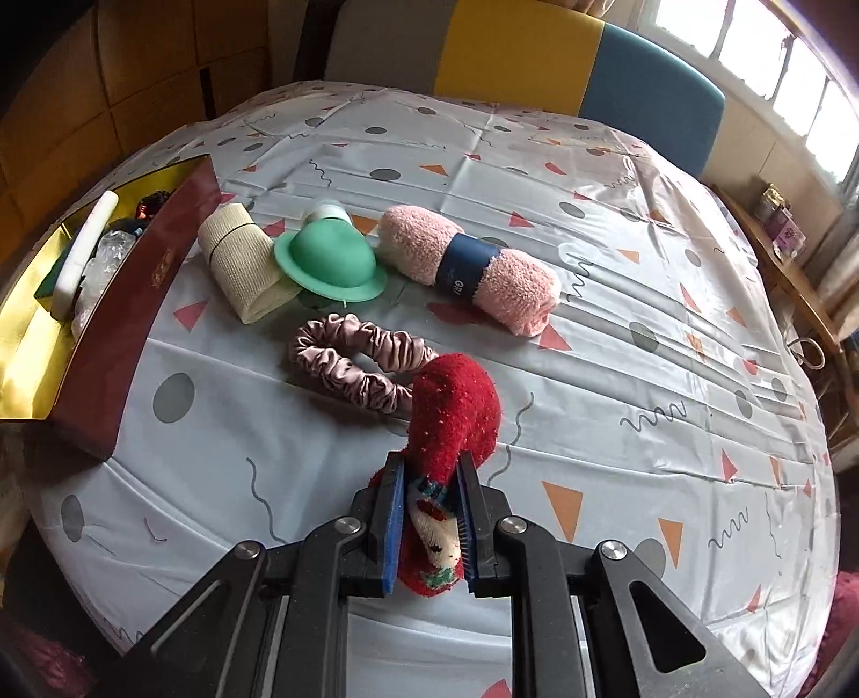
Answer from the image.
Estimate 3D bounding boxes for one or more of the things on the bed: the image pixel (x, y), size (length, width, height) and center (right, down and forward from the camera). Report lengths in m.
1. green silicone object: [329, 258]; [0.064, 0.050, 0.035]; [-0.060, -0.049, 0.190] m

